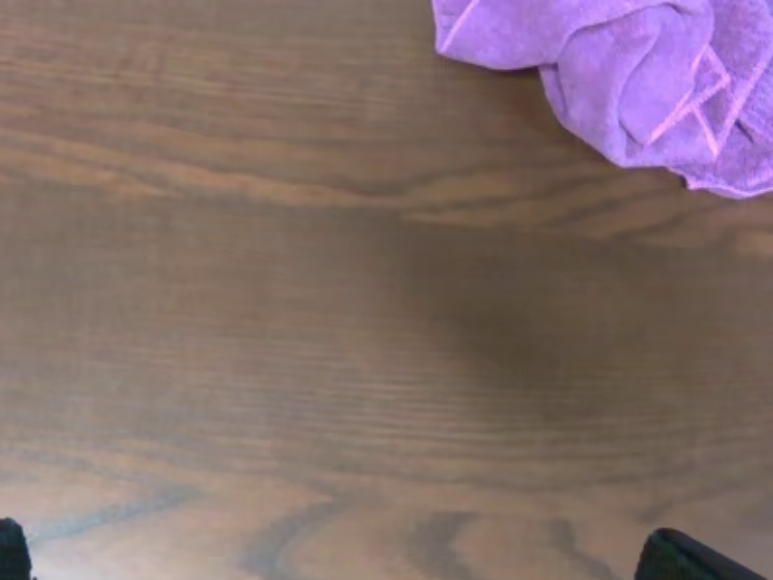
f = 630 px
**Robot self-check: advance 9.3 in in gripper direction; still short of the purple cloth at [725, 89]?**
yes

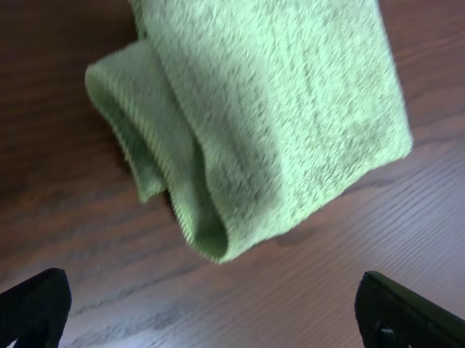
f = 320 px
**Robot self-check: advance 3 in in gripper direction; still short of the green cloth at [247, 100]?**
no

